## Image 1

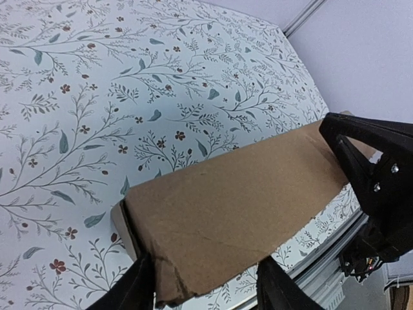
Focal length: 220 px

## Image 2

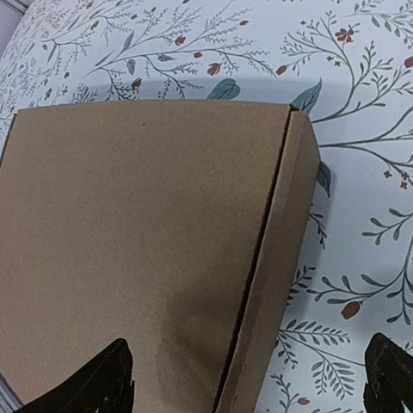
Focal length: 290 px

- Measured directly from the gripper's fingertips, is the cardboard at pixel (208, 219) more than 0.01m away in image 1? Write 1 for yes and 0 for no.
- 1
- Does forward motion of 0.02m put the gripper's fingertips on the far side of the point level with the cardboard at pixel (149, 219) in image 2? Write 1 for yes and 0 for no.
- 0
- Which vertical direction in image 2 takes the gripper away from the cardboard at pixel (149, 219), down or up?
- down
